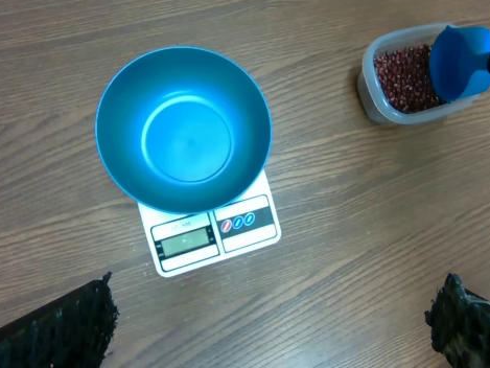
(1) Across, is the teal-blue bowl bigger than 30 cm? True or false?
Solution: False
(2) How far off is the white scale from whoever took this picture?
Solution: 40.2 cm
